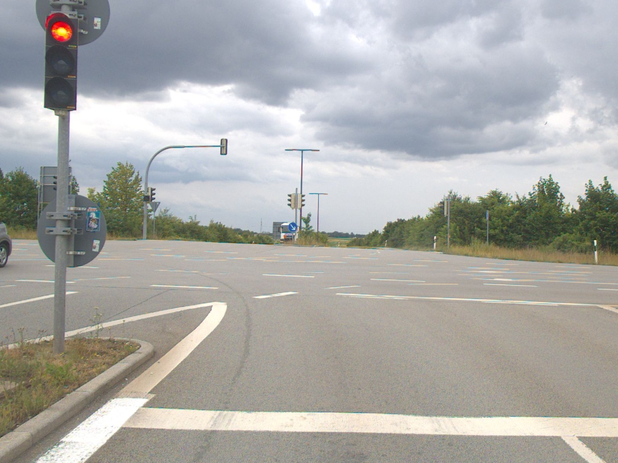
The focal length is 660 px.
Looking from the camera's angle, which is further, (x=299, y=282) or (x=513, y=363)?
(x=299, y=282)

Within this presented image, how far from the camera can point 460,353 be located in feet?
26.1

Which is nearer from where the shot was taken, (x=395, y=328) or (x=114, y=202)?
(x=395, y=328)

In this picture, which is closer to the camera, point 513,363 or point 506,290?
point 513,363

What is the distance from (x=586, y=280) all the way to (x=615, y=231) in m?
26.4

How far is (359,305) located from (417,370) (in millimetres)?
5291

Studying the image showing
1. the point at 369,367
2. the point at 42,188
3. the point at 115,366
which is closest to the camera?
the point at 115,366

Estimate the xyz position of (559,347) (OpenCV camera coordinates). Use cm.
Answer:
(324, 144, 844)

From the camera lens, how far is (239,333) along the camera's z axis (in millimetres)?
9168

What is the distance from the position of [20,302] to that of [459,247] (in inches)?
1223

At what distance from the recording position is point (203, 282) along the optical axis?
1555 cm

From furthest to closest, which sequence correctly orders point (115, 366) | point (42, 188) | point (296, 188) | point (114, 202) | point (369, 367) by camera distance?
1. point (114, 202)
2. point (296, 188)
3. point (42, 188)
4. point (369, 367)
5. point (115, 366)

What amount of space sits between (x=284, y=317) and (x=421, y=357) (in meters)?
3.29

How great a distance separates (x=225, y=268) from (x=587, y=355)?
1350 centimetres

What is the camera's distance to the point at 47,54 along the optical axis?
6659 mm

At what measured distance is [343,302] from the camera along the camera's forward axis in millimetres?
12543

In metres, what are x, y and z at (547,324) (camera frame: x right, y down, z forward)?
(3.78, 1.41, 10.36)

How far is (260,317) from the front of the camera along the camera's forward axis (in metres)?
10.5

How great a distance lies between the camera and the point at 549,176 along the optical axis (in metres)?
46.2

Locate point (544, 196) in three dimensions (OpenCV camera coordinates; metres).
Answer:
(16.79, -2.36, 46.46)

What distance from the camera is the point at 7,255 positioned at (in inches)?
709

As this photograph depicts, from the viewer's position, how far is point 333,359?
752cm

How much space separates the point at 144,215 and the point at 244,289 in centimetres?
3738
